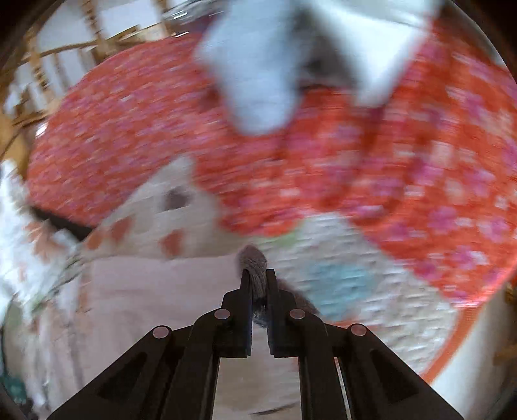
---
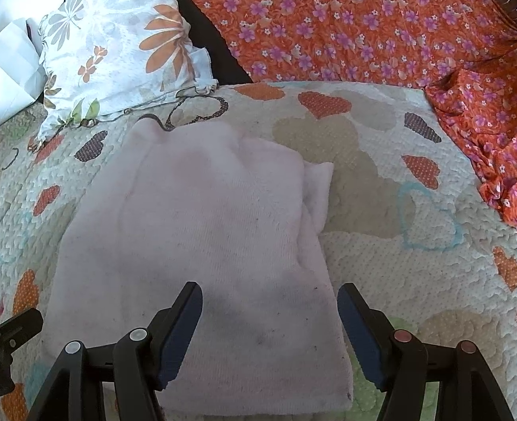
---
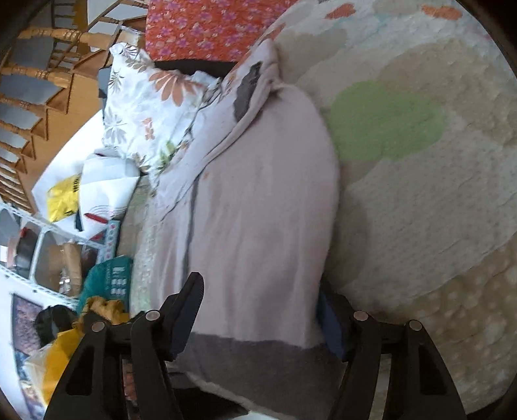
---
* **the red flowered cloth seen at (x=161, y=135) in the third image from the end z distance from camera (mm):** 457
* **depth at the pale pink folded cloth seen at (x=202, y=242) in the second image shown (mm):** 151
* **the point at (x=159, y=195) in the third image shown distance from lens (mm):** 446
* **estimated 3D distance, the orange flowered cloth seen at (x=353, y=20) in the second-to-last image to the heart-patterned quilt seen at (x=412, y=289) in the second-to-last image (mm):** 472
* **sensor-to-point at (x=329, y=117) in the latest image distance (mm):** 146
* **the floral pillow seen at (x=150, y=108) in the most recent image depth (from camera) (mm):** 478
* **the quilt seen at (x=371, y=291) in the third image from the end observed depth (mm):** 215
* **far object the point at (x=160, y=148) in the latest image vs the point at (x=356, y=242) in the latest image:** point at (x=160, y=148) in the latest image
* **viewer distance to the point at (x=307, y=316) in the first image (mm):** 76
